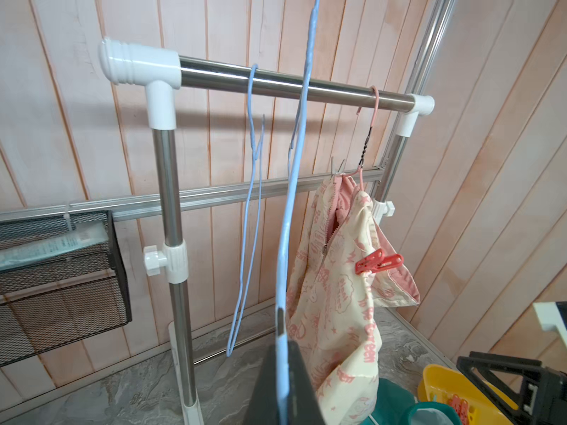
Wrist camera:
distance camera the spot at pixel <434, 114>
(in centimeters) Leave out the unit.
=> 65.0
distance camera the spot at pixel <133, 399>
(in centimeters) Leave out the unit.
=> 48.2
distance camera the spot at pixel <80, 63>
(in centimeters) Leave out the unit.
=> 31.8
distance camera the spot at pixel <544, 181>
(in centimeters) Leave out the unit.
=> 50.7
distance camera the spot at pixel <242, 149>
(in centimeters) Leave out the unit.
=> 50.4
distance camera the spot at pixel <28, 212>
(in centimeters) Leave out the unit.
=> 33.3
